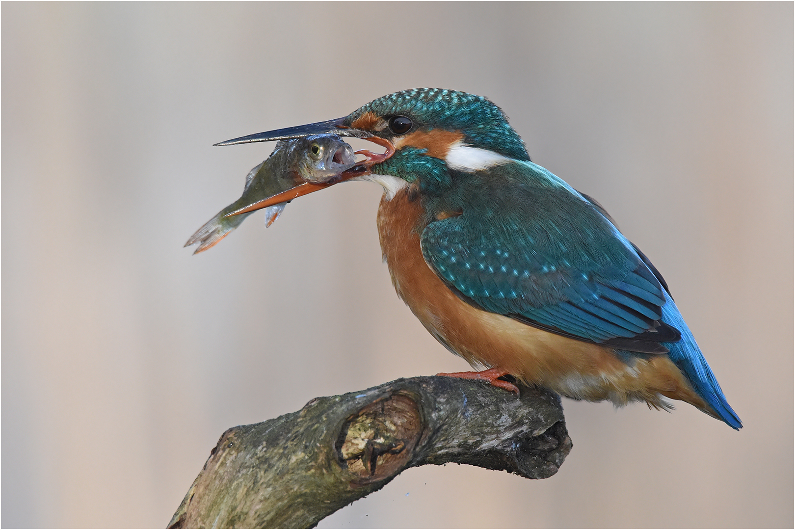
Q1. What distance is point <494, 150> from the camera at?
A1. Approx. 29.1 cm.

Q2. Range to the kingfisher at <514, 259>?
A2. Approx. 26.9 cm.

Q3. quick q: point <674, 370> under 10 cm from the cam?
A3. No.

